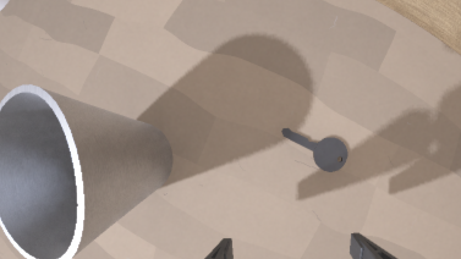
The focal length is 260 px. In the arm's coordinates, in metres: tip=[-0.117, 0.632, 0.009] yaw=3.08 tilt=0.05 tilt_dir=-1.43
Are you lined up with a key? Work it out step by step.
Key: pixel (322, 150)
Going straight down, the gripper lands at: (287, 216)
Offset right in the image ≈ 0.024 m
Offset up in the image ≈ 0.048 m
Image right, in the arm's axes = (cos(yaw), sin(yaw)) = (cos(3.08), sin(3.08)) = (-0.998, 0.062)
Image up, in the arm's axes = (-sin(yaw), cos(yaw)) = (-0.062, -0.998)
Move = offset right · image right + offset up · image up = 0.024 · (-0.998, 0.062) + 0.048 · (-0.062, -0.998) = (-0.027, -0.046) m
New position = tip + move = (-0.117, 0.632) + (-0.027, -0.046) = (-0.144, 0.586) m
Distance to move = √((-0.027)² + (-0.046)²) = 0.053 m
Lined up (within 0.02 m)? 0.053 ≥ 0.02, so no
